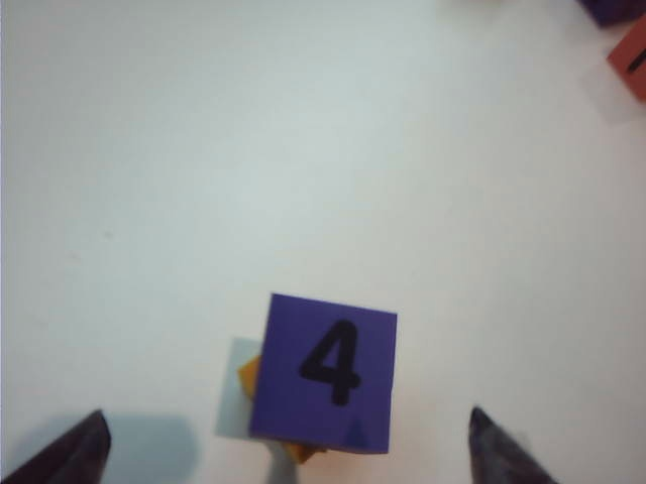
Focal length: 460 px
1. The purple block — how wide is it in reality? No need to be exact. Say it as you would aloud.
Five centimetres
